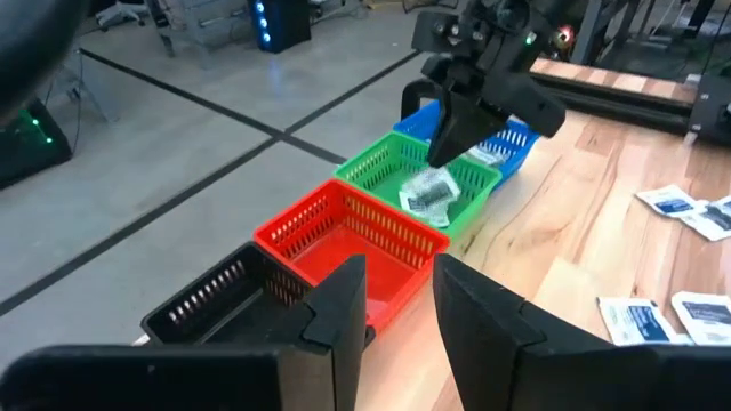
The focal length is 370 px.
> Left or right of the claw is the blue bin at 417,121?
right
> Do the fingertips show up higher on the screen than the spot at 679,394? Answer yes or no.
yes
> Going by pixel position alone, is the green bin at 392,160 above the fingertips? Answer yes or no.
yes
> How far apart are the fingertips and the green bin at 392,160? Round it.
38 cm
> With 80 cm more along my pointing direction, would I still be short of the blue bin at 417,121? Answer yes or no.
no
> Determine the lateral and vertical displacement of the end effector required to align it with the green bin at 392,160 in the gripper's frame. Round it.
2 cm right / 5 cm down
